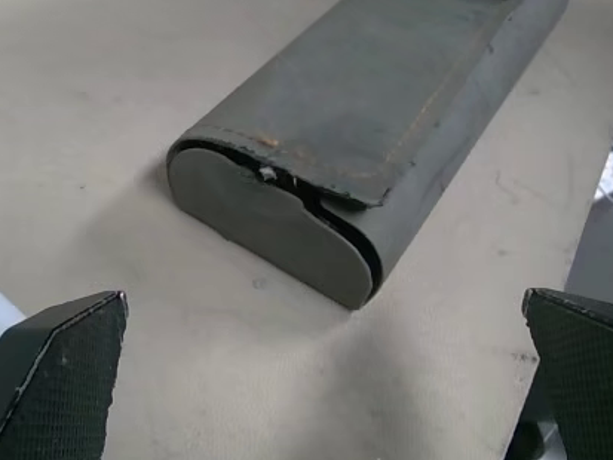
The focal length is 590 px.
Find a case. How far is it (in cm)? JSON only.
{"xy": [382, 126], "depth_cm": 12.8}
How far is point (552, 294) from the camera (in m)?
0.099
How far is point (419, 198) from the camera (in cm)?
12.4
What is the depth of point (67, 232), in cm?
12.5
